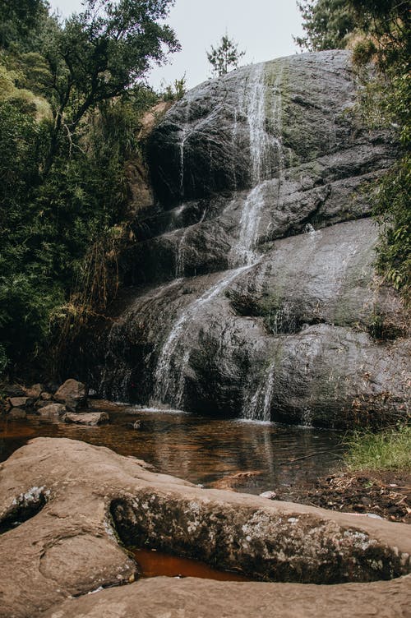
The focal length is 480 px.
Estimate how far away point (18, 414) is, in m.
9.508
